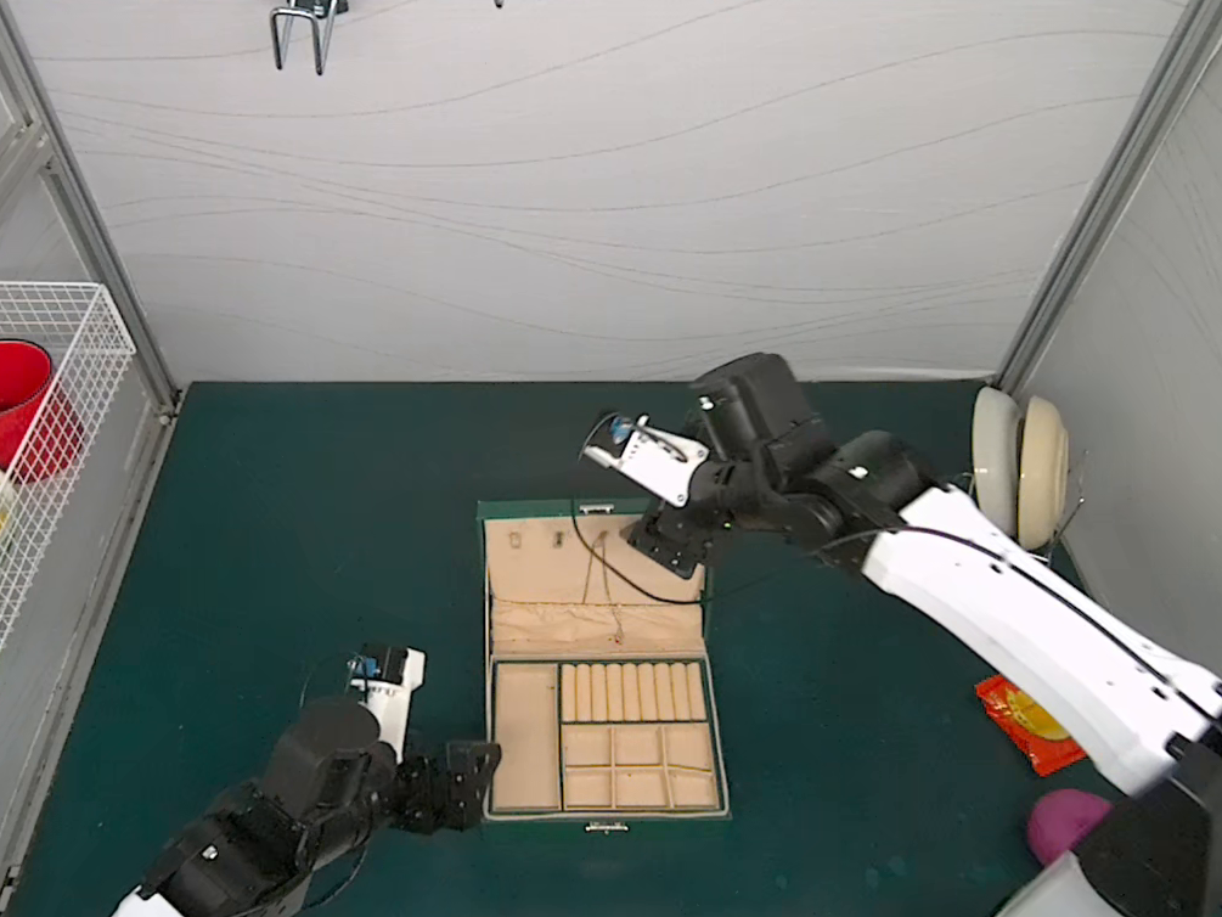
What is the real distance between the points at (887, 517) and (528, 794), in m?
0.464
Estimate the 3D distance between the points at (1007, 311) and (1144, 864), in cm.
88.9
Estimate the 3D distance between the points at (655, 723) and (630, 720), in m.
0.025
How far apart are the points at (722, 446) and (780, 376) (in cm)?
6.3
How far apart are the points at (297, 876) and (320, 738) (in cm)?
8.9
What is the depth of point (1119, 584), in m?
1.077
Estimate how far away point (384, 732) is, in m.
0.629
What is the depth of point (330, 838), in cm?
63.4
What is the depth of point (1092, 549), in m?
1.117
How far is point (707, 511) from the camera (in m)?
0.665
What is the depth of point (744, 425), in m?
0.601
